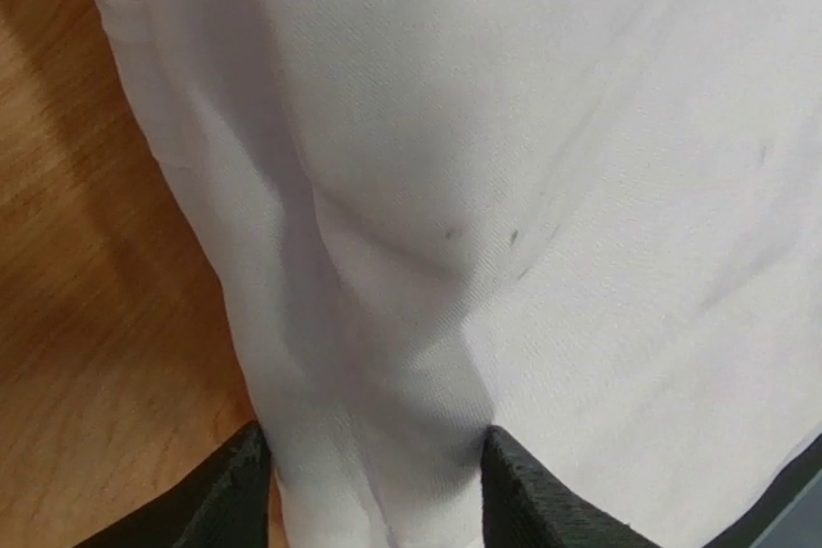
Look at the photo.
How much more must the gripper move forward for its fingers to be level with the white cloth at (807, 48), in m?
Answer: roughly 0.073 m
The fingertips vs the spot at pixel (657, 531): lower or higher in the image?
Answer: higher
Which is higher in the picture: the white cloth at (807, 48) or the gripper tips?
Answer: the white cloth at (807, 48)
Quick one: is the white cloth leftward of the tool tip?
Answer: no
